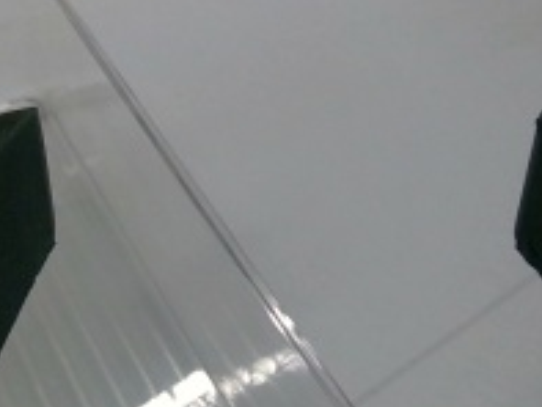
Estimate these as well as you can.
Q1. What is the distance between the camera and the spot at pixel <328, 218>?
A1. around 240 millimetres

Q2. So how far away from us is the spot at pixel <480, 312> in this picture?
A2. around 229 millimetres

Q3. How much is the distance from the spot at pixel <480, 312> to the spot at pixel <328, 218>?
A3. around 67 millimetres

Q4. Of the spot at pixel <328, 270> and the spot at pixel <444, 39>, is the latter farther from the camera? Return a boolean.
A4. true

